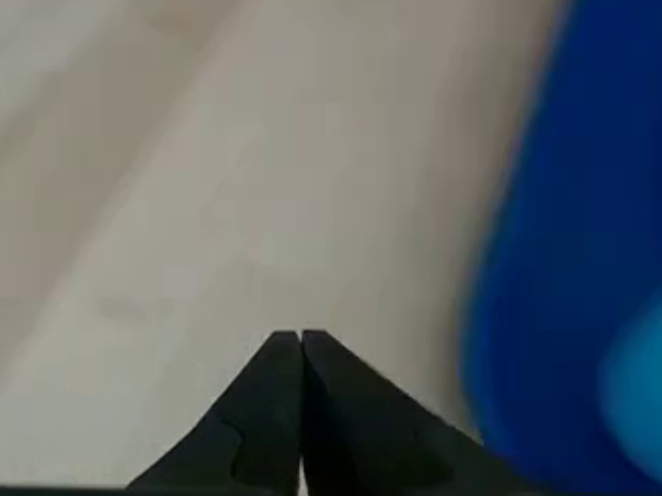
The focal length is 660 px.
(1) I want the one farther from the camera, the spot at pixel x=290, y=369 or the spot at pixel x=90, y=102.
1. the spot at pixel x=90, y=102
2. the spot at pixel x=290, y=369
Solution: 1
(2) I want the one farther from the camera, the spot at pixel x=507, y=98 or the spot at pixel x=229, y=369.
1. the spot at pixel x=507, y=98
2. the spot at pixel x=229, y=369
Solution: 1
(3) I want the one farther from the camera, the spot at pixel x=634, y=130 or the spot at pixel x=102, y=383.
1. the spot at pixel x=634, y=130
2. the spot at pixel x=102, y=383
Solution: 1
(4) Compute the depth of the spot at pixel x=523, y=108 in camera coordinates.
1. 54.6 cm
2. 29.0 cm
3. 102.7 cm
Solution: 2
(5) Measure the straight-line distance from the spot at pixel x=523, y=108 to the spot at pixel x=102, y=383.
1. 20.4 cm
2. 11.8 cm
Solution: 1
